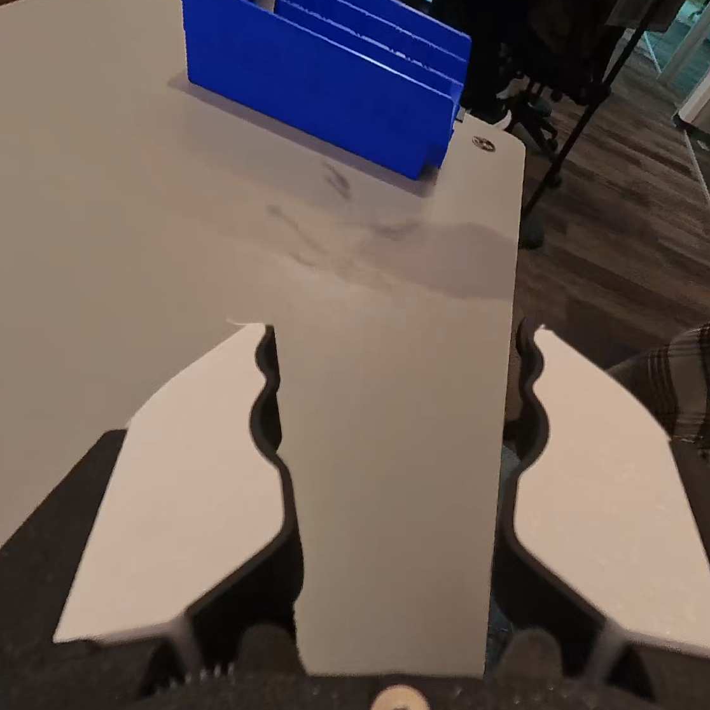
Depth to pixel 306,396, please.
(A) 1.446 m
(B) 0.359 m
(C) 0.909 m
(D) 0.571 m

(B)

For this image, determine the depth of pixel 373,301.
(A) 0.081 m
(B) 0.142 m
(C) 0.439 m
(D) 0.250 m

(C)

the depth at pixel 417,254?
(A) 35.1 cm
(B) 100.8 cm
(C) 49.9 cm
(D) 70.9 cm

(C)

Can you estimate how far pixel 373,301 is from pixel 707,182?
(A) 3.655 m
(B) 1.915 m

(A)

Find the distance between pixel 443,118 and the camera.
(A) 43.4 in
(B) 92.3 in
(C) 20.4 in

(C)

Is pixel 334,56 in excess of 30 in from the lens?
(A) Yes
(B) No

(B)

